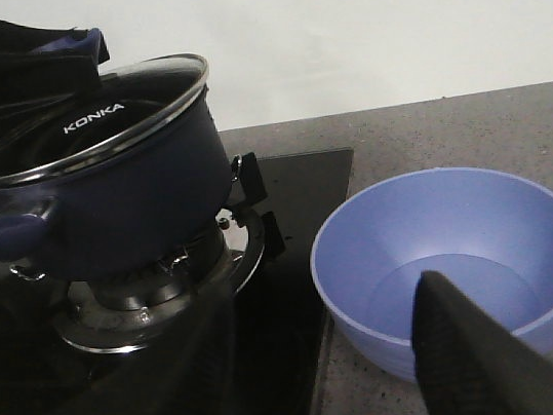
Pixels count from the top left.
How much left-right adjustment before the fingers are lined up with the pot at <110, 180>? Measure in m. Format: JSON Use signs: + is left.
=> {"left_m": 0.126}
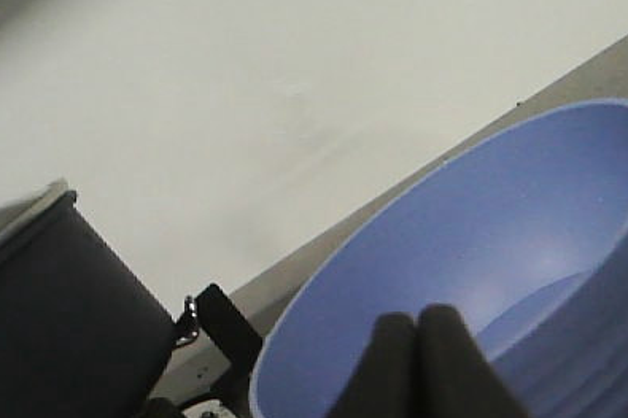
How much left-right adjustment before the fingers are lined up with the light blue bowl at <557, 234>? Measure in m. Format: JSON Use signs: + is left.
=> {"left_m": -0.057}
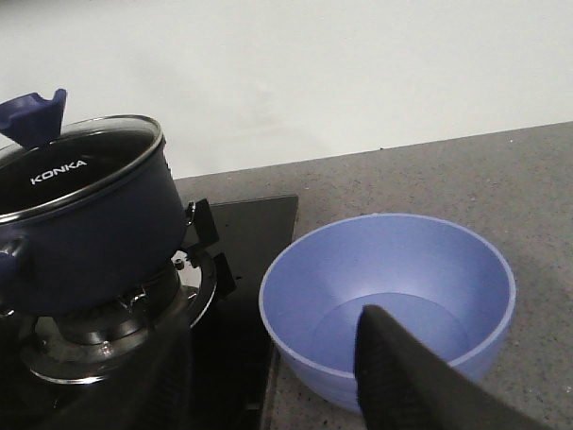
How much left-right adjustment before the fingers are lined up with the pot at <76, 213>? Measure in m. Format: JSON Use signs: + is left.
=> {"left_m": 0.125}
